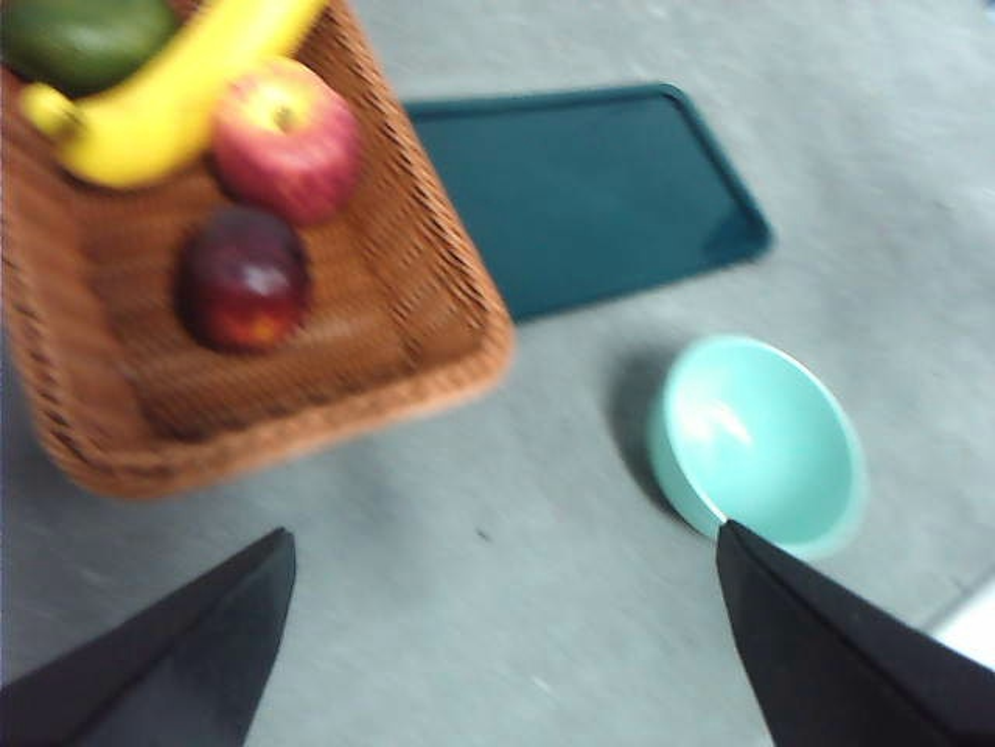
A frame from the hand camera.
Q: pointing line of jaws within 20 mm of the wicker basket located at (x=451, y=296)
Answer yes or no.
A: No.
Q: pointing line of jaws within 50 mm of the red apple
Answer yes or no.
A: No.
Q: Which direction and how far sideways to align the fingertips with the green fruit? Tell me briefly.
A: Roughly 203 mm left for the green fruit.
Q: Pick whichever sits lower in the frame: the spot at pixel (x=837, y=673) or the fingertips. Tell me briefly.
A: The spot at pixel (x=837, y=673) is lower in the frame.
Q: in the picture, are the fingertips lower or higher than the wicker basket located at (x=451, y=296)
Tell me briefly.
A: In the picture, the fingertips appear lower than the wicker basket located at (x=451, y=296).
